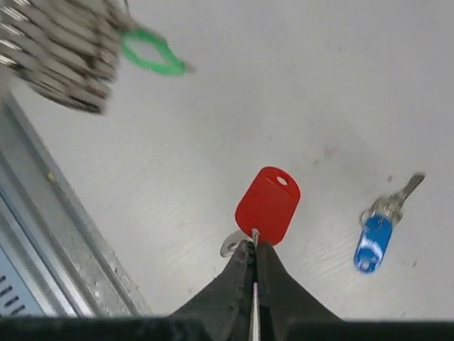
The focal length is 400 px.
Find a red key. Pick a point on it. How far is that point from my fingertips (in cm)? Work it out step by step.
Where the fingertips would meet: pixel (256, 247), depth ≈ 14.9 cm
Red key: pixel (266, 208), depth ≈ 16.2 cm
Forward = object depth − fingertip depth = 16.2 − 14.9 = 1.3 cm
Right of the fingertips ≈ 0.4 cm
Down from the fingertips ≈ -1.4 cm
Straight-line distance = √(forward² + right² + down²) = √(1.3² + 0.4² + (-1.4)²) = 2.0 cm
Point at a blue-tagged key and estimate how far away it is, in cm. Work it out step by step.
Pixel: (378, 220)
Edges: (367, 210), (395, 224)
Span in the image = √((395 − 367)² + (224 − 210)²) = 31 px
Real span ≈ 2.5 cm
Distance = focal length × real span / span in the image = 400 × 2.5 / 31 = 32.3 cm
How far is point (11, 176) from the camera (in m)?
0.351
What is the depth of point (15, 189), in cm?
35.1
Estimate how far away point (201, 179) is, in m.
0.330
